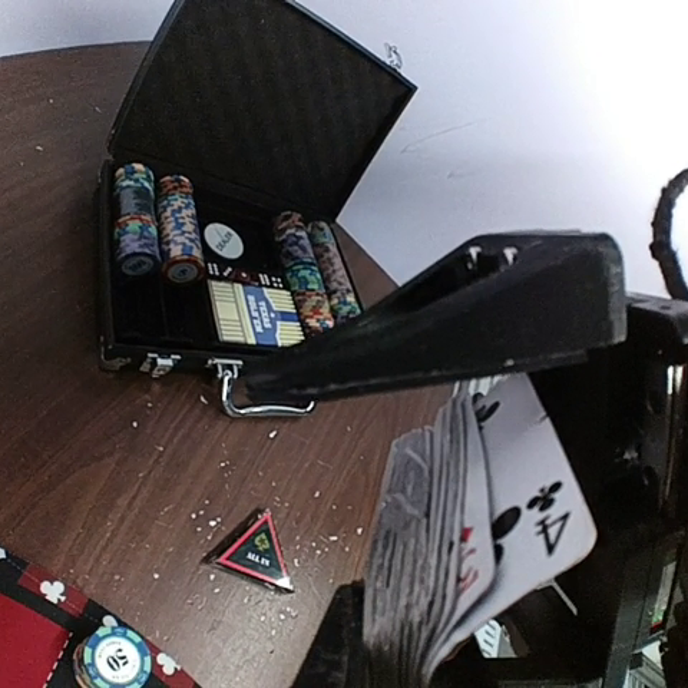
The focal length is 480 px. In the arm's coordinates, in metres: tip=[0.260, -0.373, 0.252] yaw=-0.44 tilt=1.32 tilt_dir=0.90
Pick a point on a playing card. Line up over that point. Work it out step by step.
Playing card: at (523, 480)
Going straight down, the gripper lands at: (133, 656)
Error right in the picture ≈ -0.003 m
Error up in the picture ≈ 0.013 m
Picture right, in the arm's axes = (cos(yaw), sin(yaw)) = (cos(-0.44), sin(-0.44)) = (0.905, -0.426)
Picture up, in the arm's axes = (-sin(yaw), cos(yaw)) = (0.426, 0.905)
Move = error right * picture right + error up * picture up = -0.003 * (0.905, -0.426) + 0.013 * (0.426, 0.905) = (0.003, 0.013) m
Target = tip + move = (0.260, -0.373) + (0.003, 0.013) = (0.263, -0.360) m
Distance to move = sqrt(0.003^2 + 0.013^2) = 0.013 m
Lined up before moving (within 0.02 m)? 0.013 < 0.02, so yes
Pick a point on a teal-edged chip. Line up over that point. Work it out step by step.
Teal-edged chip: at (115, 655)
Going straight down, the gripper lands at: (133, 656)
Error right in the picture ≈ -0.010 m
Error up in the picture ≈ -0.004 m
Picture right, in the arm's axes = (cos(yaw), sin(yaw)) = (cos(-0.44), sin(-0.44)) = (0.905, -0.426)
Picture up, in the arm's axes = (-sin(yaw), cos(yaw)) = (0.426, 0.905)
Move = error right * picture right + error up * picture up = -0.010 * (0.905, -0.426) + (-0.004) * (0.426, 0.905) = (-0.011, 0.001) m
Target = tip + move = (0.260, -0.373) + (-0.011, 0.001) = (0.249, -0.372) m
Distance to move = sqrt((-0.011)^2 + 0.001^2) = 0.011 m
Lined up before moving (within 0.02 m)? 0.011 < 0.02, so yes
